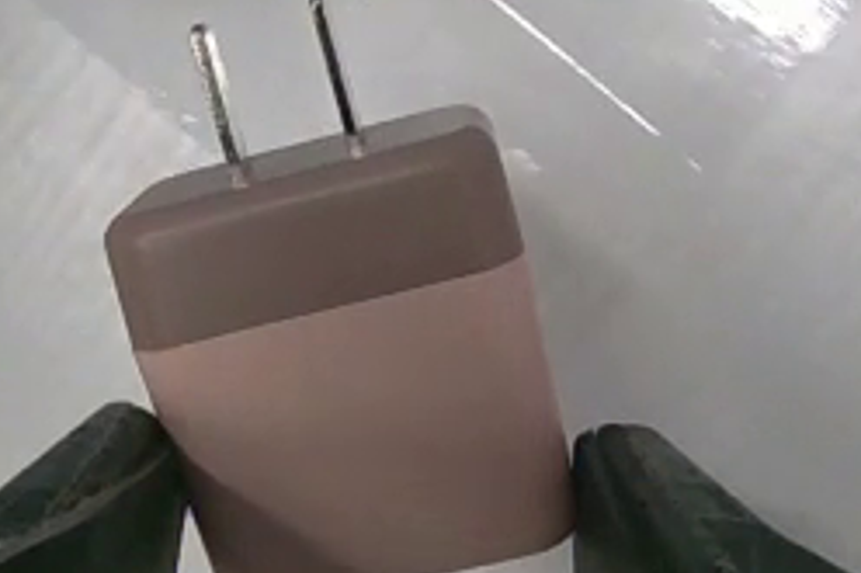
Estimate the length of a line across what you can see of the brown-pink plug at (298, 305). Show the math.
Physical size ≈ 3.9 cm
Edges: (138, 346), (522, 250)
Apparent size = sqrt((522 - 138)^2 + (346 - 250)^2) = 396 px
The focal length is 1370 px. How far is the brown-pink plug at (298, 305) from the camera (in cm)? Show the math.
Depth = focal length * physical size / apparent size = 1370 * 3.9 / 396 = 13.5 cm
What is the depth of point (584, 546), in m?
0.140
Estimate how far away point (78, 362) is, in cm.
23.1
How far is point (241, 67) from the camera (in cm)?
22.0
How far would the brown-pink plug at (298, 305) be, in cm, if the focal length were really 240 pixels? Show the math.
Depth = focal length * physical size / apparent size = 240 * 3.9 / 396 = 2.4 cm
